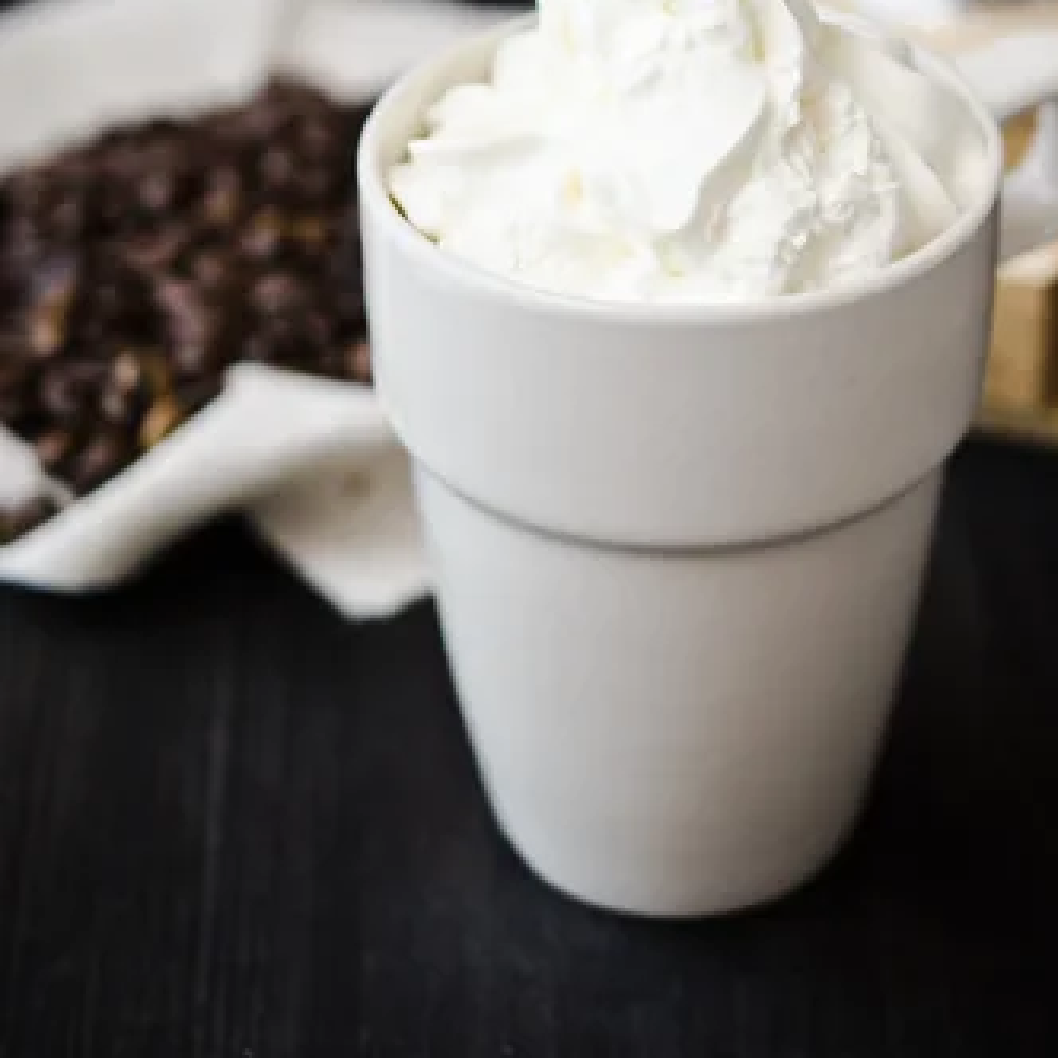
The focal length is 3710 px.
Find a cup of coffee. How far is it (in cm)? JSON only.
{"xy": [705, 457], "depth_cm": 50.7}
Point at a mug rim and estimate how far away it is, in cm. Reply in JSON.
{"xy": [670, 307], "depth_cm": 50.1}
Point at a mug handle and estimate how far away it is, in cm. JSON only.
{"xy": [1056, 132], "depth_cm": 57.2}
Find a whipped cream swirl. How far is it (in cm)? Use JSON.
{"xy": [677, 125], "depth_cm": 51.7}
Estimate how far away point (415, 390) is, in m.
0.522
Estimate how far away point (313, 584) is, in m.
0.631
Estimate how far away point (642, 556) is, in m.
0.520
